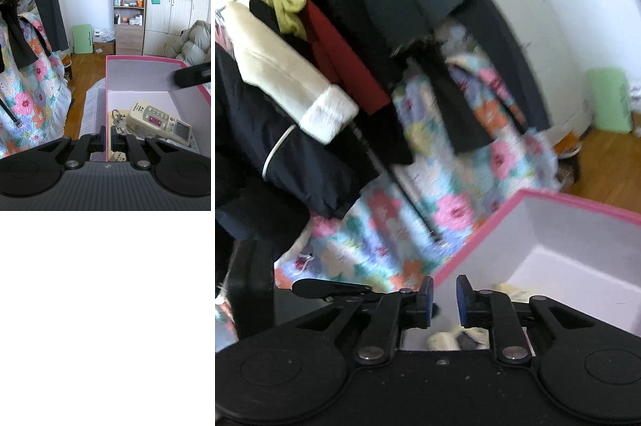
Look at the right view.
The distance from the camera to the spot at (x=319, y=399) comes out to 0.037 meters.
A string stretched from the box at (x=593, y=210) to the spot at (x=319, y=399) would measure 0.272 meters.
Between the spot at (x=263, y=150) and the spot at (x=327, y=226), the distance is 0.404 meters.
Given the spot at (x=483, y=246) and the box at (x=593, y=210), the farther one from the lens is the spot at (x=483, y=246).
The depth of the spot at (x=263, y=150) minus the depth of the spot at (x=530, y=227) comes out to 0.075 meters.
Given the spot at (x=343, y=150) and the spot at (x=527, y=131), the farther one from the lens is the spot at (x=527, y=131).
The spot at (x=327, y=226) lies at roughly 0.771 meters from the camera.
